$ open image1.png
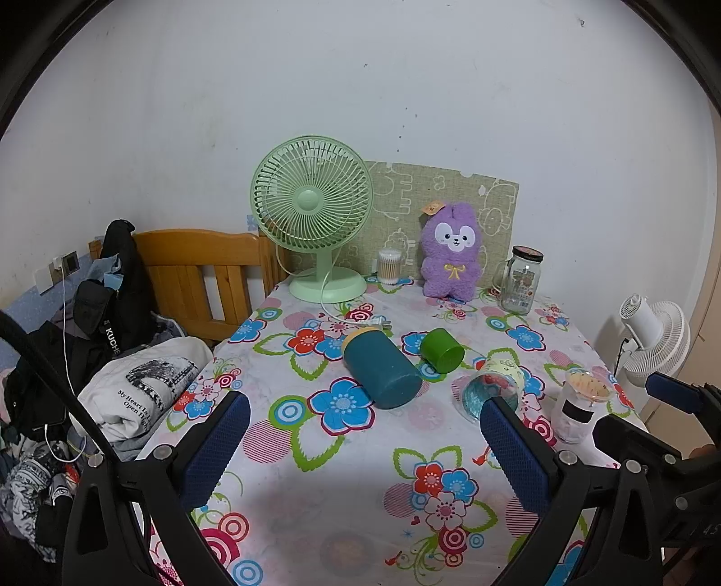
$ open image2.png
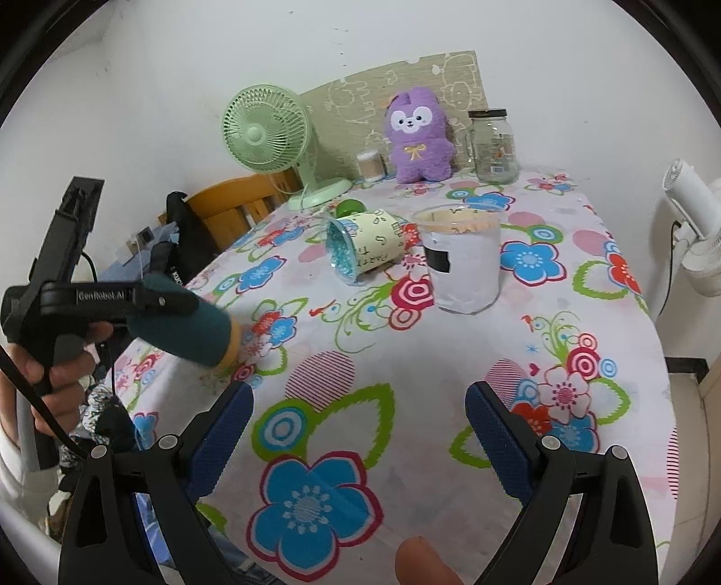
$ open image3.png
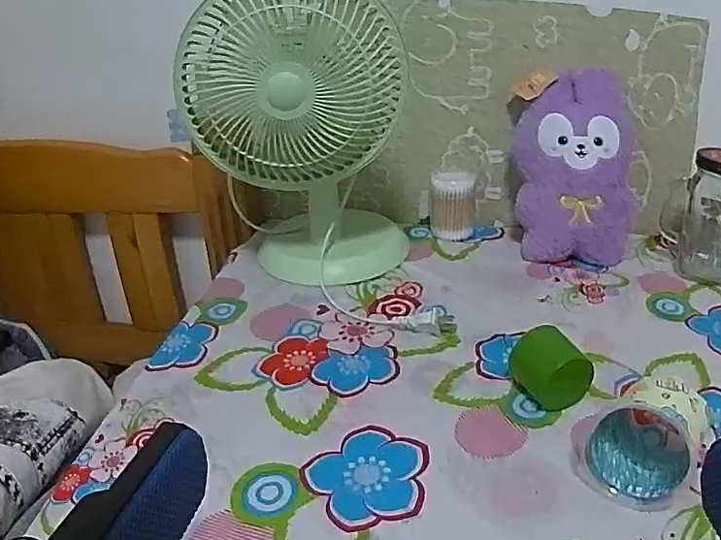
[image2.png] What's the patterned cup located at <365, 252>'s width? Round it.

Maybe 6 centimetres.

